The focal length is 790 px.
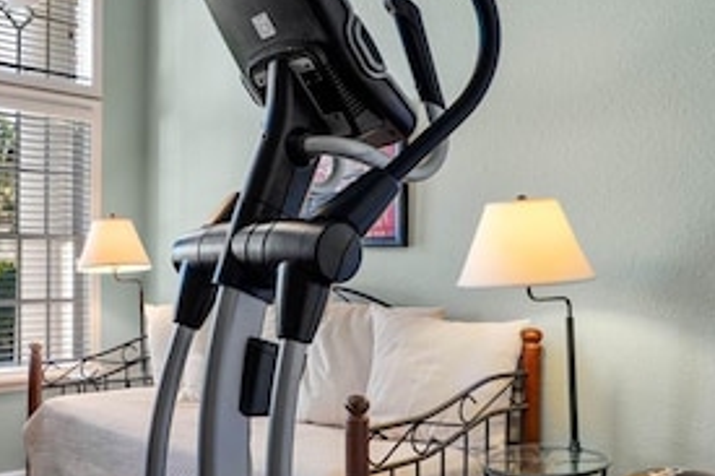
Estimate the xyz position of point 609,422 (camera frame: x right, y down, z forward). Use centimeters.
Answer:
(84, 65, 299)

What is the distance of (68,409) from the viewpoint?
10.7 ft

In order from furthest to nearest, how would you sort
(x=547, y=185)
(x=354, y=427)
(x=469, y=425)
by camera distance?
(x=547, y=185) → (x=469, y=425) → (x=354, y=427)

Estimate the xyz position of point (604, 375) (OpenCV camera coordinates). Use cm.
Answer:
(82, 49, 300)

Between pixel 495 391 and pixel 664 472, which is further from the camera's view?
pixel 495 391

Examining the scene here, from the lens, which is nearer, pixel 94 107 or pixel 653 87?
pixel 653 87

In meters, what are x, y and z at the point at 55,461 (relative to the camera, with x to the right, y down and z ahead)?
(-1.33, 1.00, 3.29)

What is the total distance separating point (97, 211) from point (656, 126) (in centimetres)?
293

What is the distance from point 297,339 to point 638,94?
6.81ft

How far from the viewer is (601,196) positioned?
3054 millimetres

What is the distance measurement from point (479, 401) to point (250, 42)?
1.89 m

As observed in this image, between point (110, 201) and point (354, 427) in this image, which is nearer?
point (354, 427)

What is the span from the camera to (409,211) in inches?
143

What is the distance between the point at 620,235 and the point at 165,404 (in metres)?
2.01

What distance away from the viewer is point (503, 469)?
2584 mm

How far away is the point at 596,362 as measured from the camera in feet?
9.90

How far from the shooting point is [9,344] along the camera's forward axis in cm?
413

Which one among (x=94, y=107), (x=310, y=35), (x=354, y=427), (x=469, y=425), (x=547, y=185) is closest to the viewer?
(x=310, y=35)

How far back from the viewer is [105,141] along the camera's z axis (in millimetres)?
4556

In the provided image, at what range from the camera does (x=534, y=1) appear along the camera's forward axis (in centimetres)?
326

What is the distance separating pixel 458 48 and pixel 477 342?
1.24m

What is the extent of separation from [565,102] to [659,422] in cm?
116

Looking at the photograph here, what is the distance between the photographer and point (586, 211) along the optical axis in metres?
3.09
